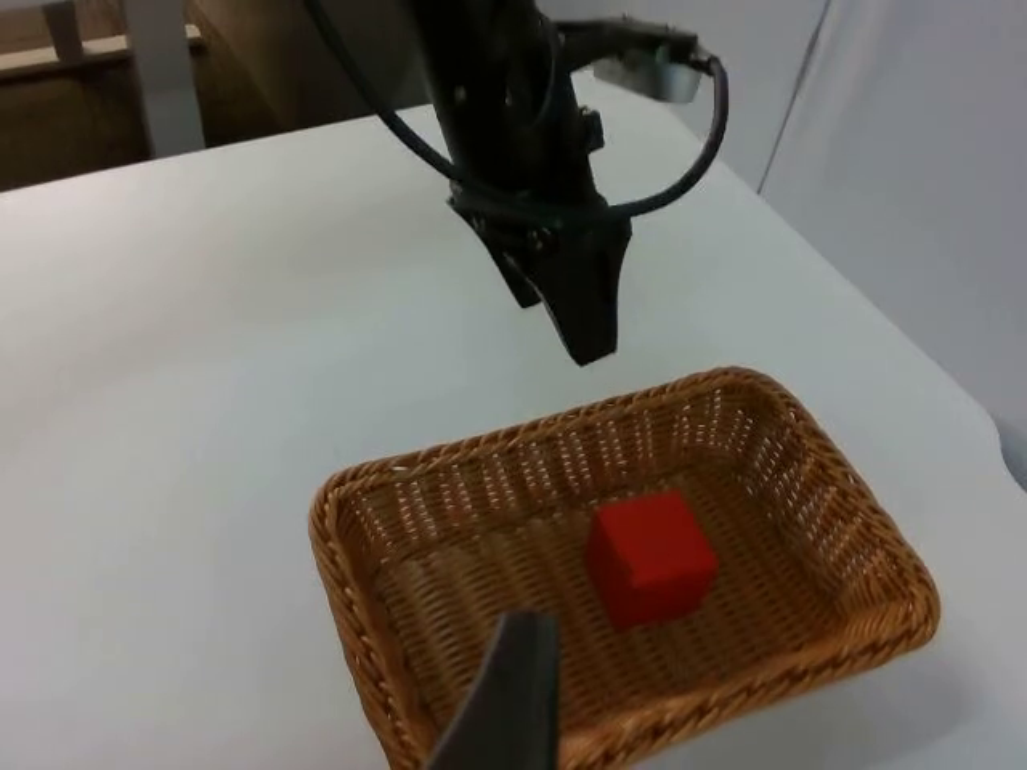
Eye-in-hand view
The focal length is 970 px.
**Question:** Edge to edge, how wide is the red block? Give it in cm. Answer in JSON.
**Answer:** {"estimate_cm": 6.8}

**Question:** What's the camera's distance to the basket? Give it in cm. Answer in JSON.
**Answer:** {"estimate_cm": 55.0}

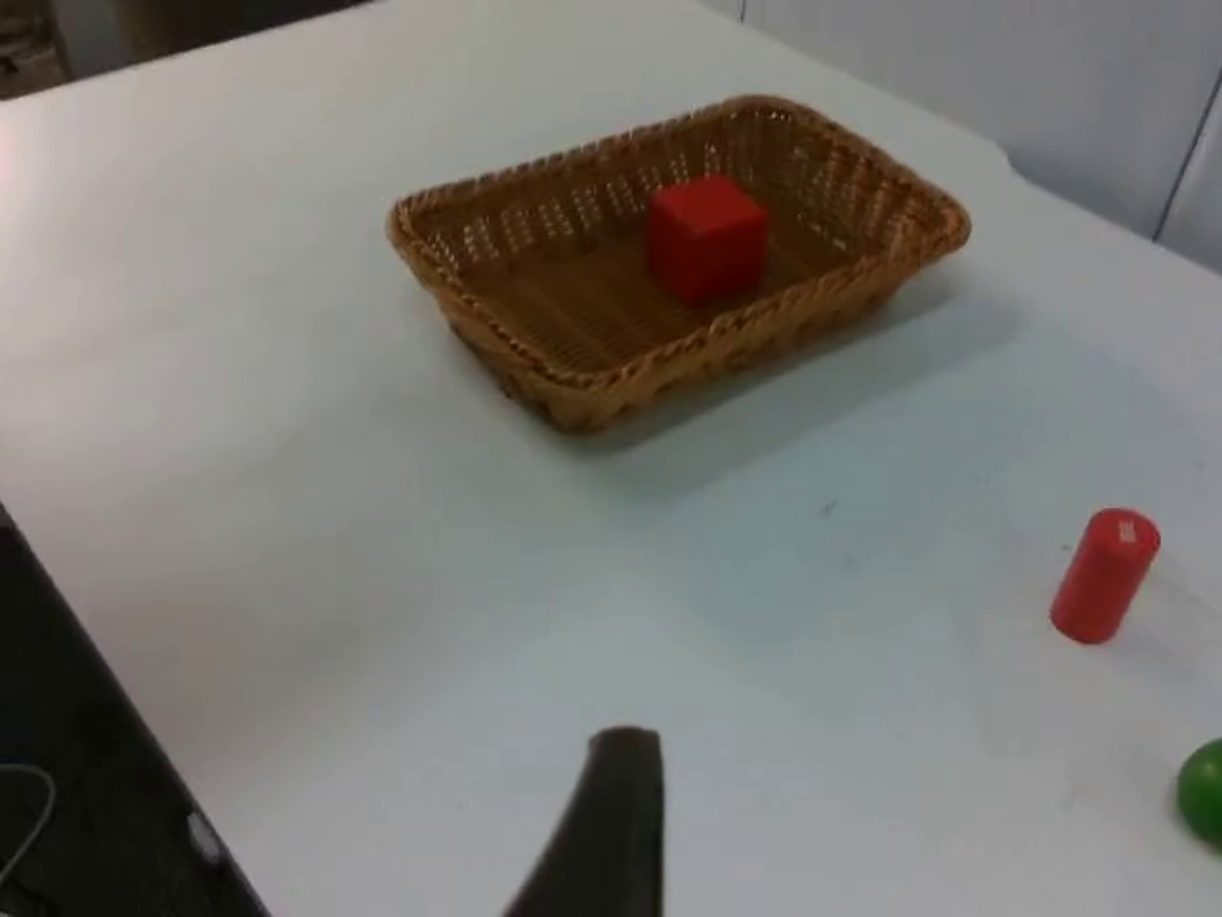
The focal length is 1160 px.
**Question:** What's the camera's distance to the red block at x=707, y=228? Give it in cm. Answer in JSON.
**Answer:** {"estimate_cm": 63.0}

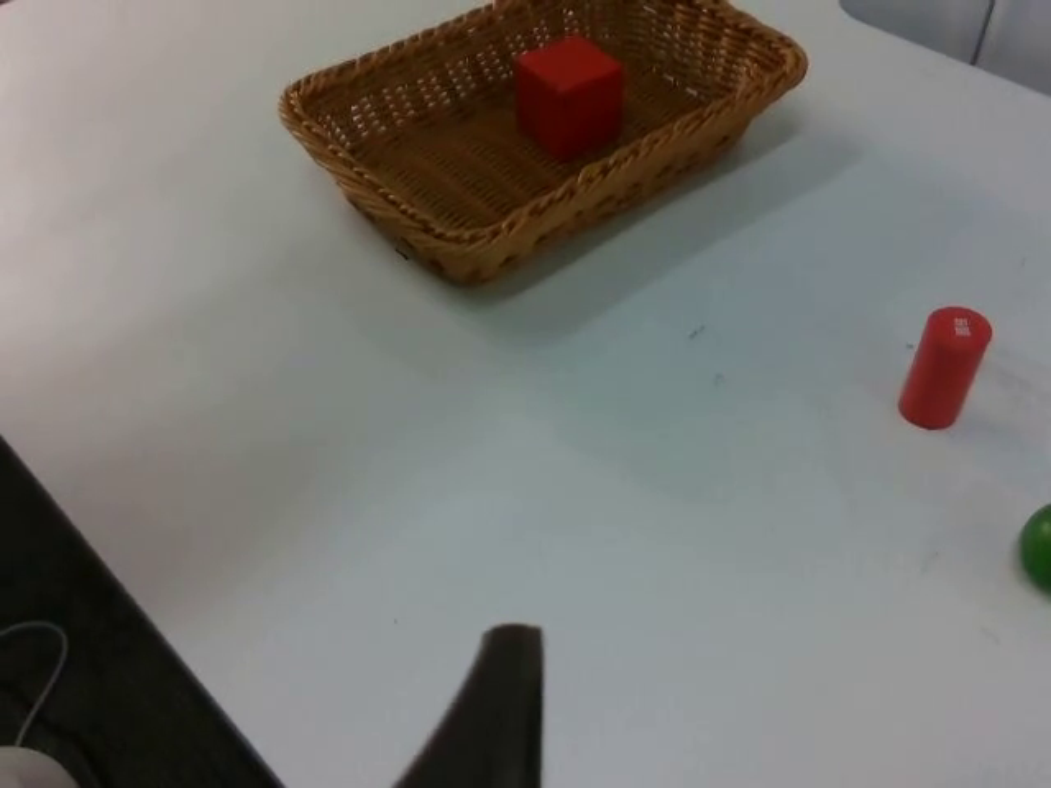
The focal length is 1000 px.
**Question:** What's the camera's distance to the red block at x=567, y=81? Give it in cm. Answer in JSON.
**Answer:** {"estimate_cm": 60.2}

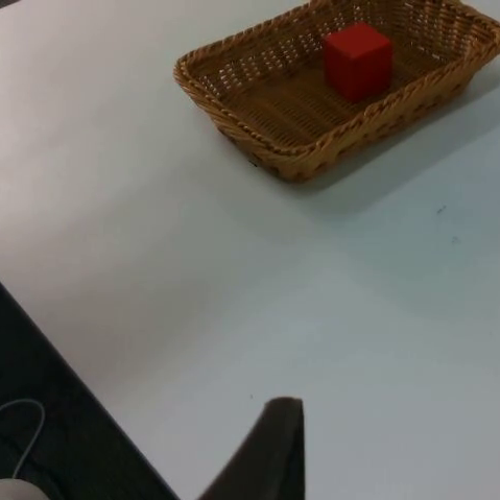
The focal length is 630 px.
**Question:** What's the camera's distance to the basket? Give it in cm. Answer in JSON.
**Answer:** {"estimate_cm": 65.5}

